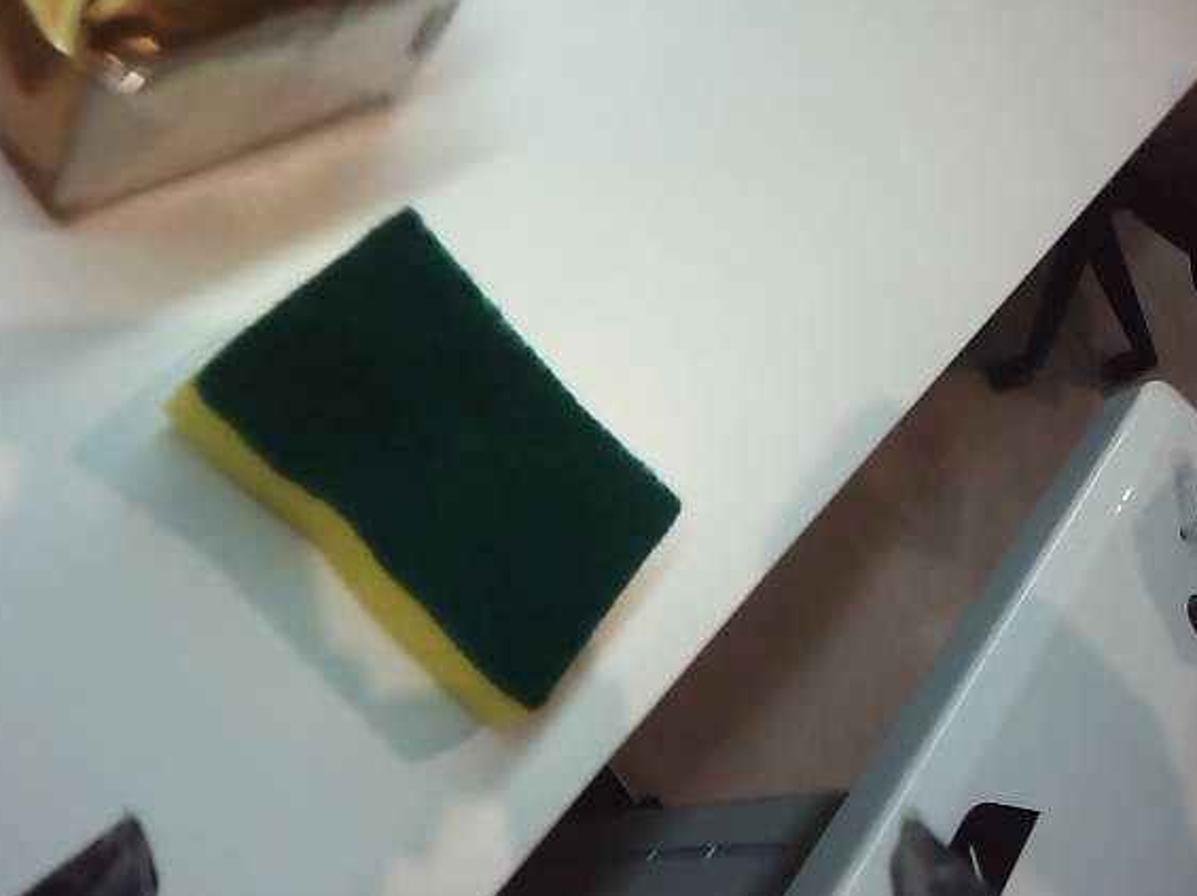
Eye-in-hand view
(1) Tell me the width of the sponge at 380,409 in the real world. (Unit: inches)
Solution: 2.7
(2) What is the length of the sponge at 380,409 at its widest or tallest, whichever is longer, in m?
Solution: 0.100
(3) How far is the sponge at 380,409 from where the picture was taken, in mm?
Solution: 212
